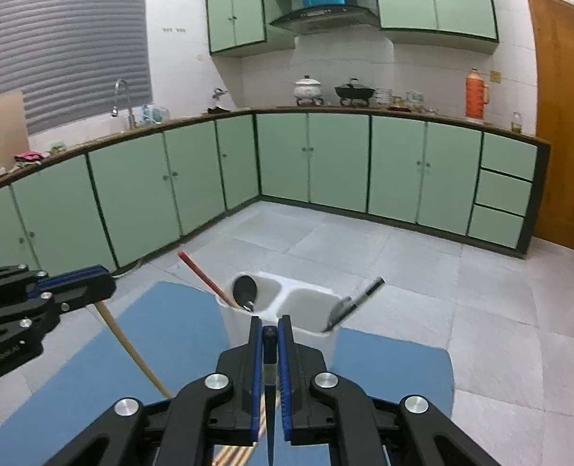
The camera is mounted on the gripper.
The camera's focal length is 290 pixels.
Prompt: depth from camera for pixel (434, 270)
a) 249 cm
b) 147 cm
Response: b) 147 cm

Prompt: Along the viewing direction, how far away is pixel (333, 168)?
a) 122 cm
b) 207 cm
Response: b) 207 cm

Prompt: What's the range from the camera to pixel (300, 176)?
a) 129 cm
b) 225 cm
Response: b) 225 cm

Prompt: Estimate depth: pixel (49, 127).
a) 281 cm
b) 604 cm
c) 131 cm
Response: c) 131 cm

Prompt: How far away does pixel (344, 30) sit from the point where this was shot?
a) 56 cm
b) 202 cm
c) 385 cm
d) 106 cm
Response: b) 202 cm

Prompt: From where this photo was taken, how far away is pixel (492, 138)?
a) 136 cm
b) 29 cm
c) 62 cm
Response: a) 136 cm

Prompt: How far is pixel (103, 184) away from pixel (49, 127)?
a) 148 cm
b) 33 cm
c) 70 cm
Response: c) 70 cm

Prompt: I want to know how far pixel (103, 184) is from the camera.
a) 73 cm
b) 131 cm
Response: b) 131 cm

